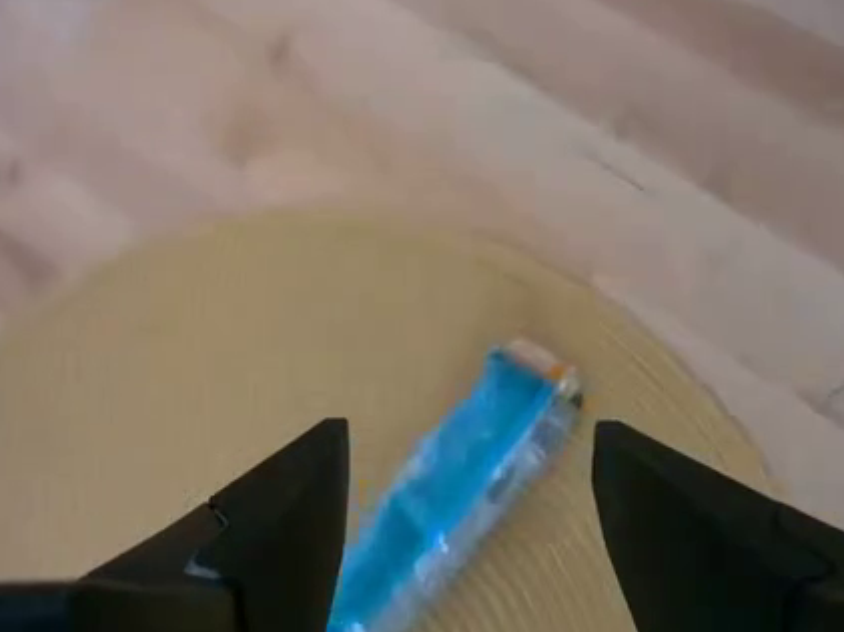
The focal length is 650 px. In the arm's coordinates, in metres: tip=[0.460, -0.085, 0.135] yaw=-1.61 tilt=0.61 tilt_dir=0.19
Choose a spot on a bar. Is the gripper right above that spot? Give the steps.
Bar: at (458, 496)
Where the gripper would land: (495, 467)
Gap right in the picture ≈ -0.012 m
Gap up in the picture ≈ -0.008 m
Picture right, in the arm's axes = (cos(yaw), sin(yaw)) = (cos(-1.61), sin(-1.61)) = (-0.039, -0.999)
Picture up, in the arm's axes = (-sin(yaw), cos(yaw)) = (0.999, -0.039)
Move = gap right * picture right + gap up * picture up = -0.012 * (-0.039, -0.999) + (-0.008) * (0.999, -0.039) = (-0.008, 0.012) m
Target = tip + move = (0.460, -0.085) + (-0.008, 0.012) = (0.452, -0.073) m
Length of the move = sqrt((-0.008)^2 + 0.012^2) = 0.014 m
Lined up (within 0.02 m)? 0.014 < 0.02, so yes
